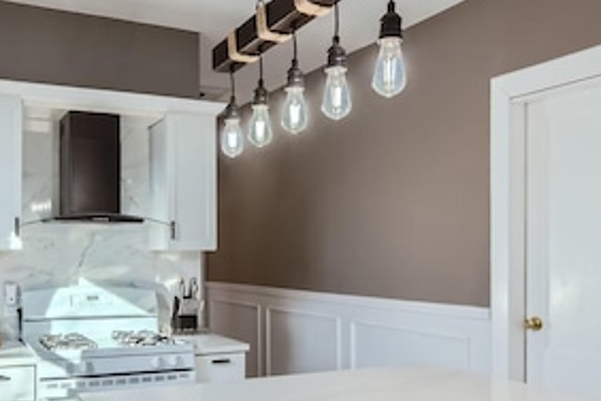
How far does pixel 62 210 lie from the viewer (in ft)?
10.5

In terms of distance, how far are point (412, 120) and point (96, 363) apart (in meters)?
2.28

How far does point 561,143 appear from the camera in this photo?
123 inches

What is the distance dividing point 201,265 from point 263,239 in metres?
1.40

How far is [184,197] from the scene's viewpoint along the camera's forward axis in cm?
346

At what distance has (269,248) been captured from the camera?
5.03m

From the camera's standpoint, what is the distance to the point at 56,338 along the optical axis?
2.98m

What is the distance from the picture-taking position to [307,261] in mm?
4536

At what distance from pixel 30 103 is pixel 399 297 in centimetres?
237

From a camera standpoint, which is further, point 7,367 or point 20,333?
point 20,333

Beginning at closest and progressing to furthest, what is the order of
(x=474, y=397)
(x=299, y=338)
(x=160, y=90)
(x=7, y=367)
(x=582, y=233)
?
(x=474, y=397), (x=7, y=367), (x=582, y=233), (x=160, y=90), (x=299, y=338)

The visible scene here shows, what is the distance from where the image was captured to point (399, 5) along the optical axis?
3632 millimetres

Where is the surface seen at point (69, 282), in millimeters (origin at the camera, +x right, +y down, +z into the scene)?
(-1314, 466, 3253)

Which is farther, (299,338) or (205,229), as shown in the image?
(299,338)

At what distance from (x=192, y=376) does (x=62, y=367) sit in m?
0.64

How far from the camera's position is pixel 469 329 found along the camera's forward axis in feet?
11.0

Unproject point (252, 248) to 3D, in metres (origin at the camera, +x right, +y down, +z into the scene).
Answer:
(-0.45, 0.43, 5.29)

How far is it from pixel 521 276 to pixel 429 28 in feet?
4.87

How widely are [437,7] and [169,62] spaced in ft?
5.09

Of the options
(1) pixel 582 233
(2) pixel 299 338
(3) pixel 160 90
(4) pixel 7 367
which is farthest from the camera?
(2) pixel 299 338

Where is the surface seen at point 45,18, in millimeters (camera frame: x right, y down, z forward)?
(-1447, -1030, 3308)

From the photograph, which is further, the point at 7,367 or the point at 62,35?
the point at 62,35

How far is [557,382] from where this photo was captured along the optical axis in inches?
120
